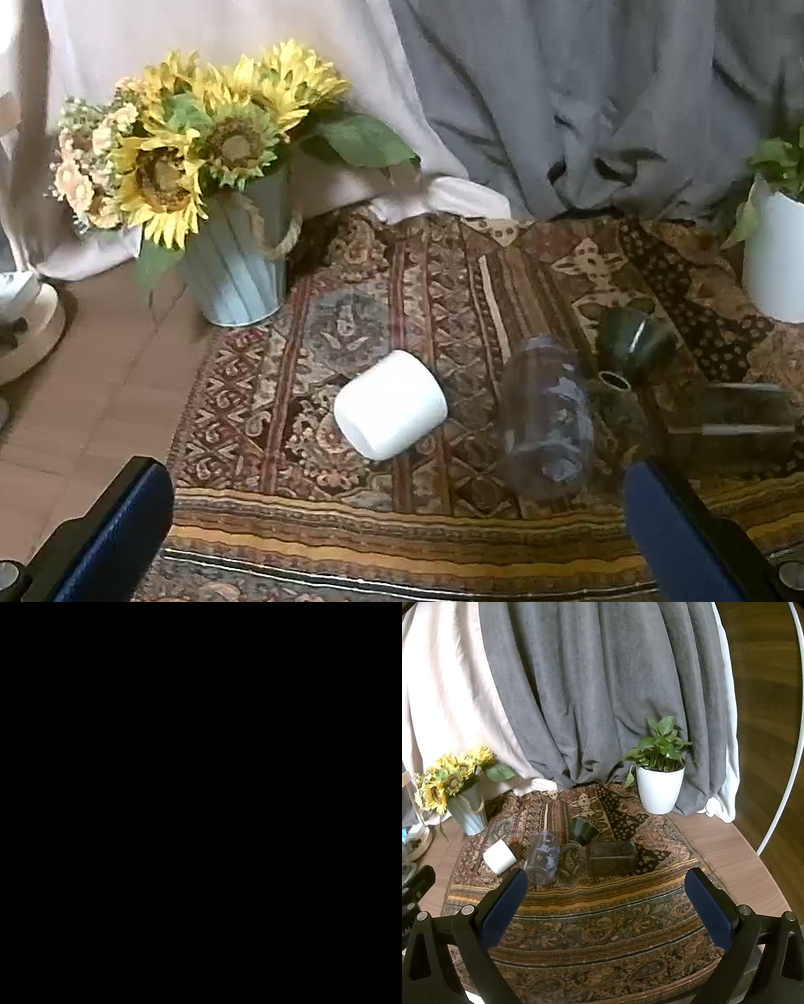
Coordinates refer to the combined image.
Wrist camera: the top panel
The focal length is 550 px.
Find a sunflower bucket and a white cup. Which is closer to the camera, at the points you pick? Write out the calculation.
Sunflower bucket: at (239, 256), depth ≈ 50.4 cm
White cup: at (391, 416), depth ≈ 38.8 cm
Comparison: 38.8 < 50.4
Answer: white cup
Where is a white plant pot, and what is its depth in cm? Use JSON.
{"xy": [801, 252], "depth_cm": 44.5}
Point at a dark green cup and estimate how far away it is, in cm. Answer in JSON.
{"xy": [636, 337], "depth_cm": 43.2}
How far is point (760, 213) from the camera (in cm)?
47.0
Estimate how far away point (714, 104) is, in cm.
55.2
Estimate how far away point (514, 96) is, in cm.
52.4
